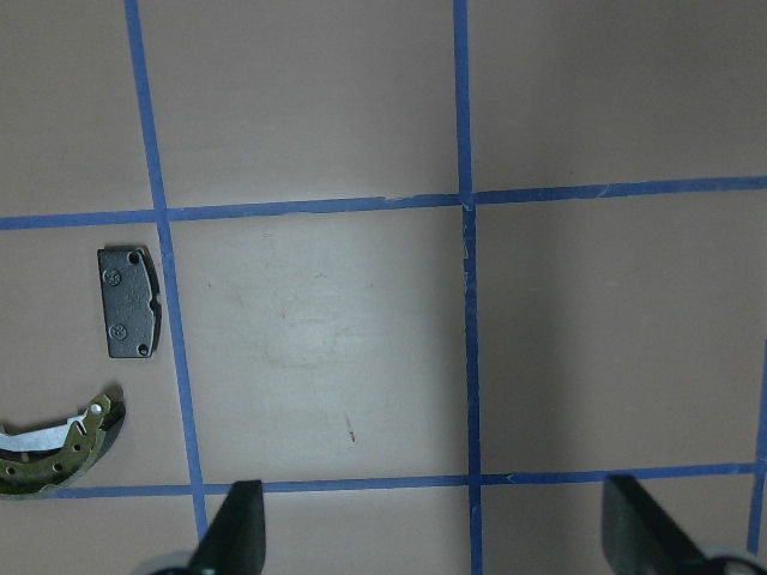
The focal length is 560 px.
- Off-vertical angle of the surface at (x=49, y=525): 90 degrees
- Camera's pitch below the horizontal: 78 degrees
